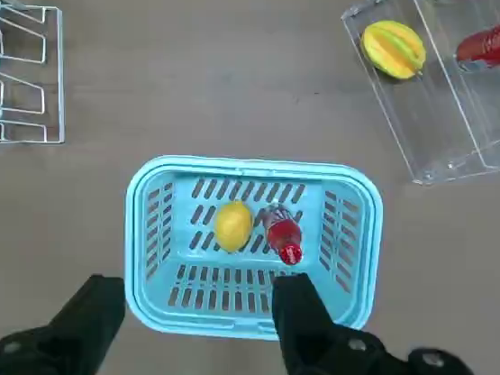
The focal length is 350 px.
Question: Which side of the yellow fruit at pixel (392, 44) is the midpoint between the red cap at pixel (291, 254) and the yellow fruit at pixel (392, 44), right or left?
Answer: Left.

Question: Which would use up more space in a suitcase: the blue basket at pixel (187, 286) or the yellow fruit at pixel (392, 44)?
Answer: The blue basket.

Question: Is the list [the red cap at pixel (291, 254), the yellow fruit at pixel (392, 44)] already sorted by image x from largest to smallest, with x growing rightward?
Answer: No.

Question: Suppose a gap were cut just big enough for the blue basket at pixel (187, 286) to drop through. Could the yellow fruit at pixel (392, 44) be dropped through it?
Answer: Yes.

Question: If a level laser beam moves upward across the image from its bottom, which of the red cap at pixel (291, 254) or the yellow fruit at pixel (392, 44) does it cross first?
Answer: The red cap.

